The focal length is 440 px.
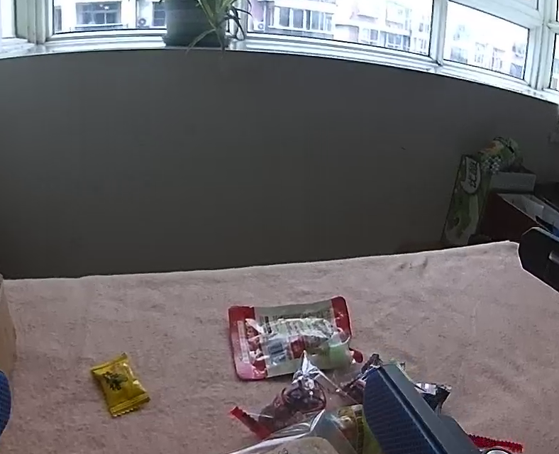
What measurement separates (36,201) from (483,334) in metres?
0.779

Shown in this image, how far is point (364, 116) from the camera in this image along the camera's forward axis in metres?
0.905

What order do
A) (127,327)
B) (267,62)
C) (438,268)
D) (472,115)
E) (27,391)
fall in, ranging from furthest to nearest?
(472,115)
(267,62)
(438,268)
(127,327)
(27,391)

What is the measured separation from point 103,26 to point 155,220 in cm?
90.1

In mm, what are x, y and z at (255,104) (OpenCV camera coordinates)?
(-40, -235, 818)

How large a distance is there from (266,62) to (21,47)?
848 mm

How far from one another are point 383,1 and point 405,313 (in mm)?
1600

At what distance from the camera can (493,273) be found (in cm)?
49.0

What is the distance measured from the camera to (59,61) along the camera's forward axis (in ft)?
2.177

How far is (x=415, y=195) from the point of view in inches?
40.93

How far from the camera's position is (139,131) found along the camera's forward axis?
2.515 ft

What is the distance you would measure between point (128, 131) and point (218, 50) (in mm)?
225

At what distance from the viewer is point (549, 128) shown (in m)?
1.102

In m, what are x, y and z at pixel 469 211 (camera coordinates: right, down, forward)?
(0.482, -0.042, 1.025)

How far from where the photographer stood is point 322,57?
0.821 meters

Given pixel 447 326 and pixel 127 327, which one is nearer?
pixel 127 327

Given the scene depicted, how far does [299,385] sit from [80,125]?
26.04 inches

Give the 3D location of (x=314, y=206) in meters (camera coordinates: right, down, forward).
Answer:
(0.078, -0.046, 0.958)

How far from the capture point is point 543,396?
1.004 feet

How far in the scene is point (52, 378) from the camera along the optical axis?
26.5 cm

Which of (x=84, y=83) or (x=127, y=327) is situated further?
(x=84, y=83)

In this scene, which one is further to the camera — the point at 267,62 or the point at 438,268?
the point at 267,62

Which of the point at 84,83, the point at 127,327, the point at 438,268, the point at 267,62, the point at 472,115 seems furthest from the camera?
the point at 472,115
